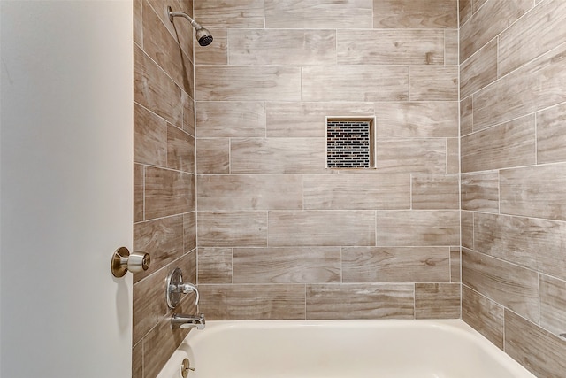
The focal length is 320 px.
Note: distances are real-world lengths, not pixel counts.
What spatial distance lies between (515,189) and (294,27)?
1369mm

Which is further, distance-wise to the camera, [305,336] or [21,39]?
[305,336]

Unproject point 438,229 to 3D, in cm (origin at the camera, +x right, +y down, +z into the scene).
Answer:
(88, 23, 181)

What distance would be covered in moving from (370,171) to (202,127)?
0.99 meters

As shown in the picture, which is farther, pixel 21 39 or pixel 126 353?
pixel 126 353

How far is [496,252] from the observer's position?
148 cm

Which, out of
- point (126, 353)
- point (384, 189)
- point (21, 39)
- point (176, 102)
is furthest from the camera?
point (384, 189)

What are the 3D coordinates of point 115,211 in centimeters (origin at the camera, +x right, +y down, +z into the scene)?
(-41, 5, 78)

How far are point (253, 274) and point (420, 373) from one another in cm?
104

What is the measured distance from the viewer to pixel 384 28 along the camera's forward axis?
181cm

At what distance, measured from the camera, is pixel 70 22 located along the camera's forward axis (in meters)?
0.62

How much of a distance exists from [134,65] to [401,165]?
1.41 meters

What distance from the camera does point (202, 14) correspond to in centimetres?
181

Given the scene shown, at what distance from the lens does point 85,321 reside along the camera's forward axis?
65 centimetres

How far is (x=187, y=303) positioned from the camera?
5.50 feet

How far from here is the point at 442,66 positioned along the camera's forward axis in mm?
1815

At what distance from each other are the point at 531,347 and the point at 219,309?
1.45 meters

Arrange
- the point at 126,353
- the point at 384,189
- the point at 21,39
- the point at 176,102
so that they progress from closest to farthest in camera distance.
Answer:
the point at 21,39 → the point at 126,353 → the point at 176,102 → the point at 384,189

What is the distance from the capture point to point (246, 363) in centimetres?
174

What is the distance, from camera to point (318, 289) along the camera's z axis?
1805mm

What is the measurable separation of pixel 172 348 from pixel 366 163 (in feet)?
4.47

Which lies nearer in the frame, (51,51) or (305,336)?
(51,51)

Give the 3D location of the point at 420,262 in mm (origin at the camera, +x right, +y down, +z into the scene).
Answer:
(778, 415, 1806)
